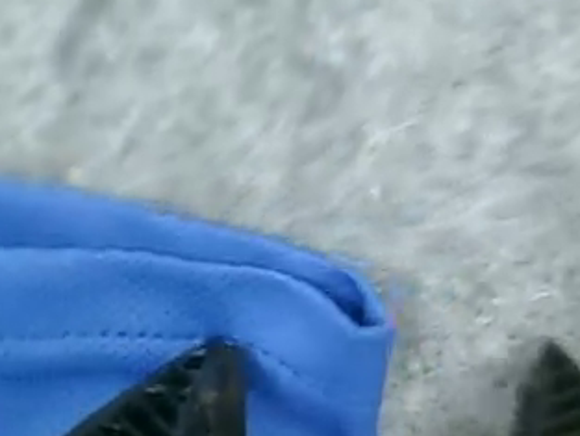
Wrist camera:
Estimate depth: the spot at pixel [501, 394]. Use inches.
5.0
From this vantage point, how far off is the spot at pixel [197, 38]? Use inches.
4.2
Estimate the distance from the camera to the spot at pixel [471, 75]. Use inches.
4.4
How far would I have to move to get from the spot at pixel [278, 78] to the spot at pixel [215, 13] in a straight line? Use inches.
0.4
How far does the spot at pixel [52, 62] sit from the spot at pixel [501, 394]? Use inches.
3.1
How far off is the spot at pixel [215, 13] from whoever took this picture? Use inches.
4.2
